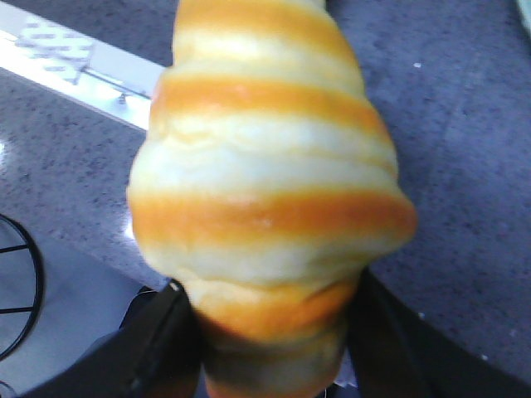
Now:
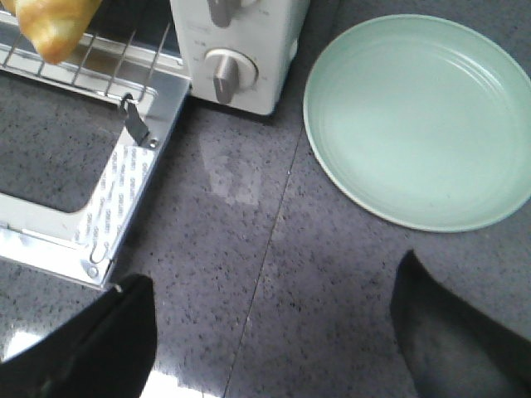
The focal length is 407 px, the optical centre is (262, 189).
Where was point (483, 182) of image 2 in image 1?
out of view
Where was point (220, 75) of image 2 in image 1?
out of view
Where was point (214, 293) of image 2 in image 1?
hidden
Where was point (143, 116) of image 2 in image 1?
out of view
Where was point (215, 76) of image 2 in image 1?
out of view
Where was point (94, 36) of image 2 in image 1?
out of view
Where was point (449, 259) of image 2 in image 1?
out of view
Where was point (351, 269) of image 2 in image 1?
out of view
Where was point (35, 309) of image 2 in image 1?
hidden
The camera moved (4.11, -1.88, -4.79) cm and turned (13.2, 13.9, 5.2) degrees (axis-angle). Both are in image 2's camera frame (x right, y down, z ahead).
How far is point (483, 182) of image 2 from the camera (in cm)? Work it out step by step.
Same point in image 1: out of view, so can't triangulate
Depth: about 33.2 cm
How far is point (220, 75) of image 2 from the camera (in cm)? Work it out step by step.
Same point in image 1: out of view, so can't triangulate
Depth: about 25.0 cm
